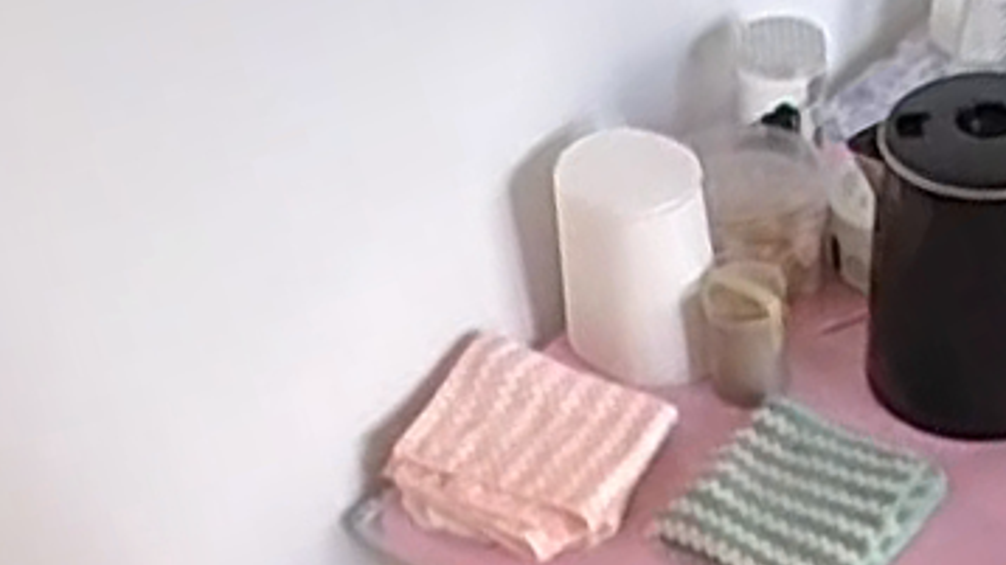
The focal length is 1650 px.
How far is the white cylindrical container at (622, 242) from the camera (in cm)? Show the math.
Edge pixels: (624, 127), (647, 390)
Real size: about 15.9 cm
Size in the image = sqrt((647 - 624)^2 + (390 - 127)^2) = 264 px
Depth = focal length * real size / size in the image = 1650 * 15.9 / 264 = 99.4 cm
